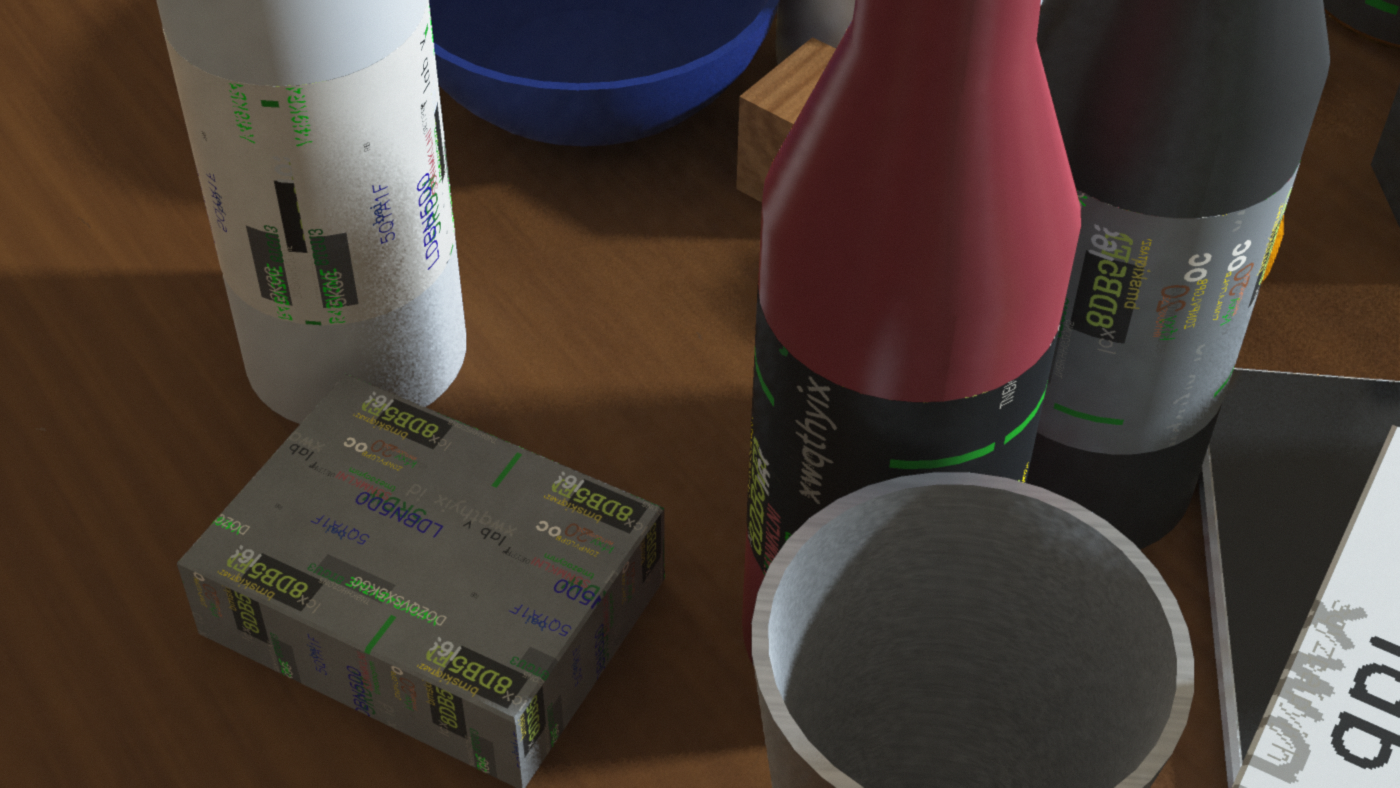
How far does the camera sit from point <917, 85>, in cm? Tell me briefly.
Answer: It's about 32.3 cm away.
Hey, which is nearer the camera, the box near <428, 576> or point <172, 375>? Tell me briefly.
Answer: The nearer one is the box near <428, 576>.
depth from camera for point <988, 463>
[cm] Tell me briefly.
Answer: The depth is 38.0 cm.
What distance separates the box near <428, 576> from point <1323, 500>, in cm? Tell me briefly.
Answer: That's roughly 22.3 cm.
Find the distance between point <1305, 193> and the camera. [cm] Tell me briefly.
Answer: Close to 57.2 cm.
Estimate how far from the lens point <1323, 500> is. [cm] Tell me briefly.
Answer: Looks like 48.3 cm.
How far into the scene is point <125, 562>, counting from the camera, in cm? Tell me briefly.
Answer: I'd estimate 47.6 cm.
